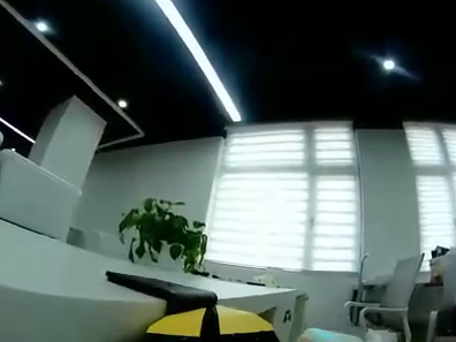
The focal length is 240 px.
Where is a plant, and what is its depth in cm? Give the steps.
Pixel: (158, 226)
Endpoints: (120, 224), (206, 241)
Apparent size = √((206 − 120)² + (241 − 224)²) = 88 px
Real size ≈ 39.6 cm
Distance = focal length × real size ÷ apparent size = 240 × 39.6 ÷ 88 = 108.0 cm
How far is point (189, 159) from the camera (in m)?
3.27
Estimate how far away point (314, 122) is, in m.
2.76
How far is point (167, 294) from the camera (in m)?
0.10
